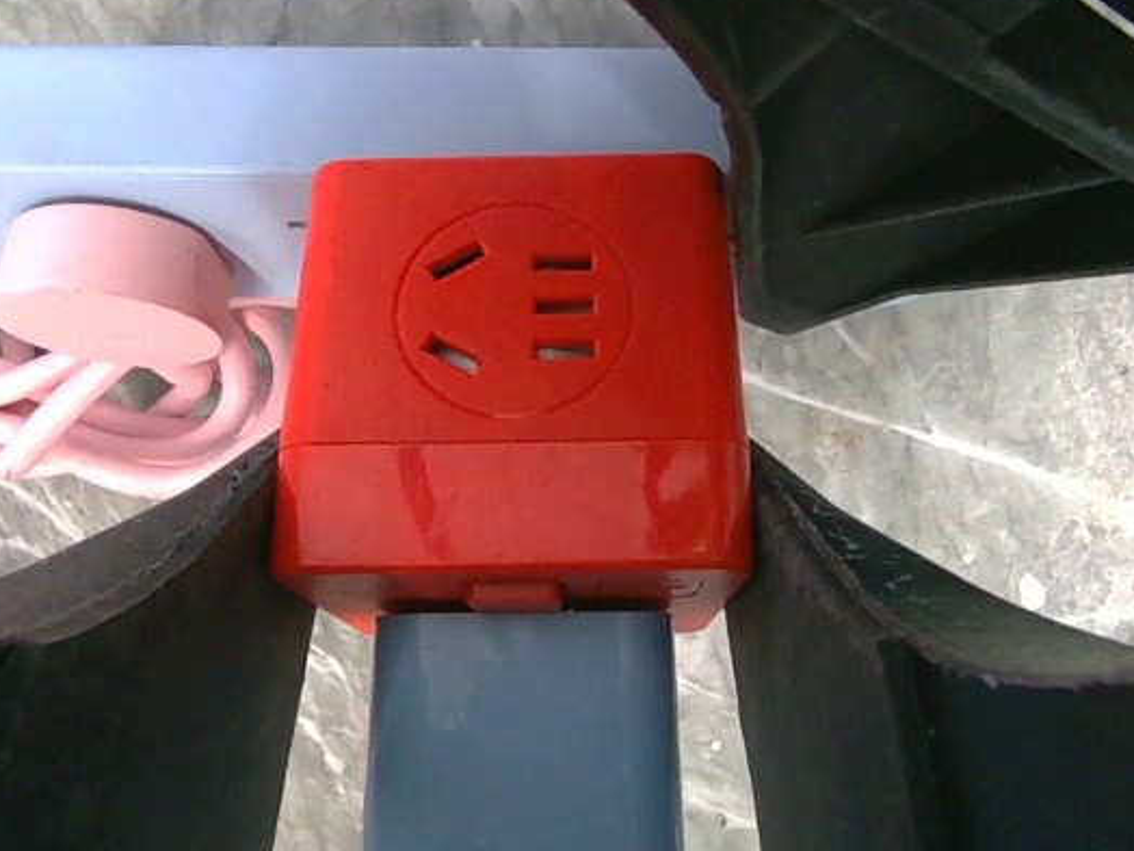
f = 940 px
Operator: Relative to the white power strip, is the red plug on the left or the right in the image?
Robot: right
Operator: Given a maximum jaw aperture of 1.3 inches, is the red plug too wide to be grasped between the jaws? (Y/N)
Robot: Y
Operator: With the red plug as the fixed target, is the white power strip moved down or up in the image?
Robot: down
